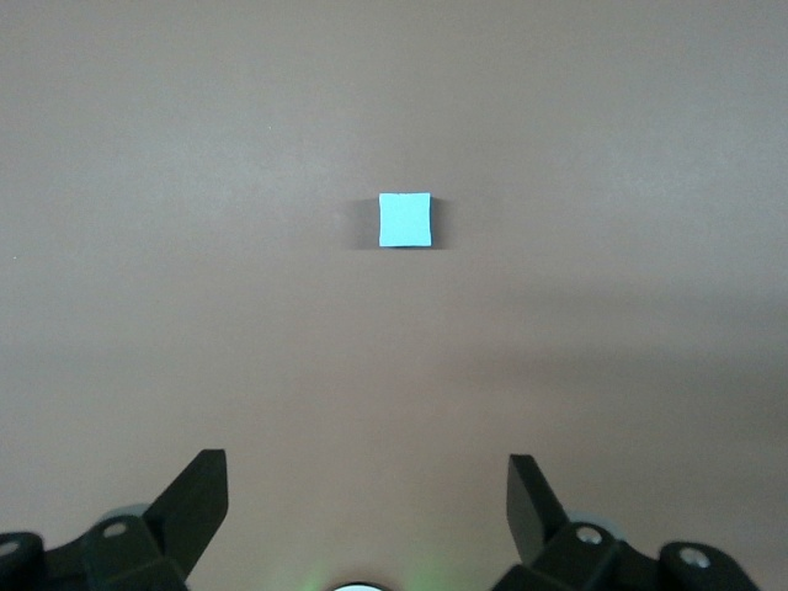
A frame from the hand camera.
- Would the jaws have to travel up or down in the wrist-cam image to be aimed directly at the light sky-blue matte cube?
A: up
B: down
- A
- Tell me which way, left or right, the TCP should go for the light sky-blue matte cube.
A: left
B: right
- B
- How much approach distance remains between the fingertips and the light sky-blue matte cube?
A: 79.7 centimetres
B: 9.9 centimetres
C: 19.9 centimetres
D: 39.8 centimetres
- D
